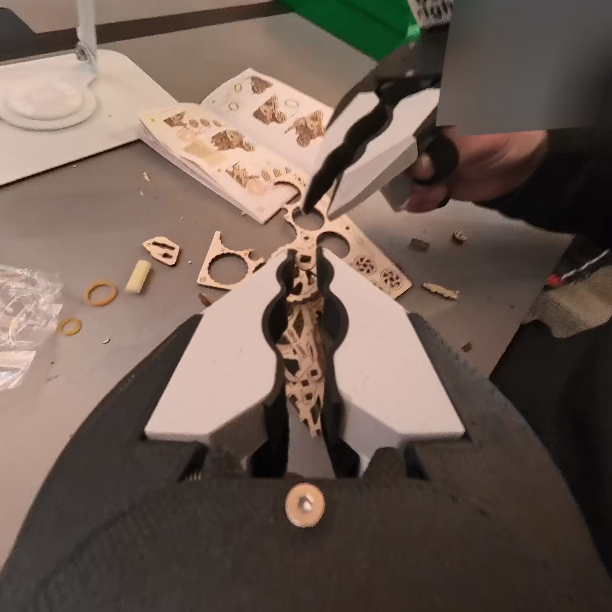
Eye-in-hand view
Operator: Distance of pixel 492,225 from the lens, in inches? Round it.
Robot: Around 14 in
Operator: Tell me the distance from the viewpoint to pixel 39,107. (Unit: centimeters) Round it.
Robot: Around 30 cm
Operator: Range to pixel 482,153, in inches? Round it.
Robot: Around 8 in
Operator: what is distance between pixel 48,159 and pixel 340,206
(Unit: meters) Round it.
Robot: Around 0.28 m
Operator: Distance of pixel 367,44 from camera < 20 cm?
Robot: No
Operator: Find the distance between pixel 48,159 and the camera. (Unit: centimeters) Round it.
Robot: Around 28 cm
